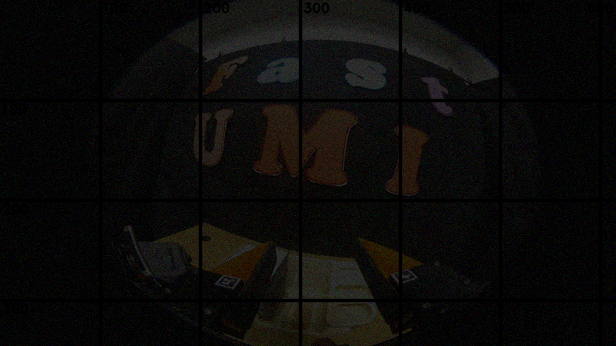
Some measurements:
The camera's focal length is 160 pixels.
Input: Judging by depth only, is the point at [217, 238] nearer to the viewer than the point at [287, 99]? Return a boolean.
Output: false
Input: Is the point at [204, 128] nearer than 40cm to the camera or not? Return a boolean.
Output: false
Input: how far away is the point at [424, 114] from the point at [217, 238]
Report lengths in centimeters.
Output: 111.3cm
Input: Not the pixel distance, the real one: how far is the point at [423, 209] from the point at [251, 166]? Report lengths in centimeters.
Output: 71.6cm
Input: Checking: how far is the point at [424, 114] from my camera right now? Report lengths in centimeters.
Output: 43.3cm
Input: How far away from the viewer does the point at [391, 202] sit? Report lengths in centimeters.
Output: 50.4cm
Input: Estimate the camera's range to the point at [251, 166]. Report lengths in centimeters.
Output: 56.9cm
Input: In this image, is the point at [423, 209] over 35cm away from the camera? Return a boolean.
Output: true
